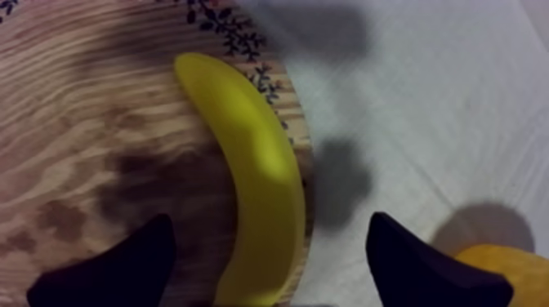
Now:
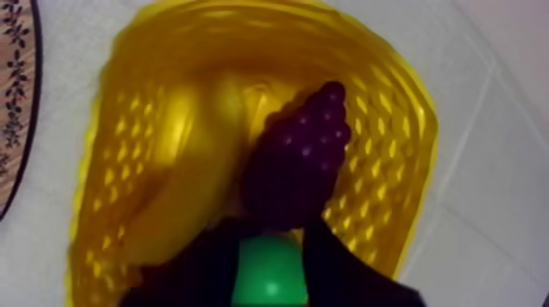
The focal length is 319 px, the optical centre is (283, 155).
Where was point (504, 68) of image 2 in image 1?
out of view
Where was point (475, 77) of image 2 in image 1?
out of view
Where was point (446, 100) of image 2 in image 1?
out of view
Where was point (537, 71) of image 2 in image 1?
out of view
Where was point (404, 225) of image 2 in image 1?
out of view
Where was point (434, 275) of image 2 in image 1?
out of view
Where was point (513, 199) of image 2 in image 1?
out of view
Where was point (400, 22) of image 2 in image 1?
out of view
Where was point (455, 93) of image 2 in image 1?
out of view
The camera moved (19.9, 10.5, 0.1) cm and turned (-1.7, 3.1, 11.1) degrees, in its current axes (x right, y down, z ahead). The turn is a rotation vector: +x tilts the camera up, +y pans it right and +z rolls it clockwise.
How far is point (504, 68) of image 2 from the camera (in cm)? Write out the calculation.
Match in image 1: out of view, so can't triangulate
Depth ≈ 31.5 cm
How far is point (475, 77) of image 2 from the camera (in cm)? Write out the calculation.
Match in image 1: out of view, so can't triangulate
Depth ≈ 29.9 cm
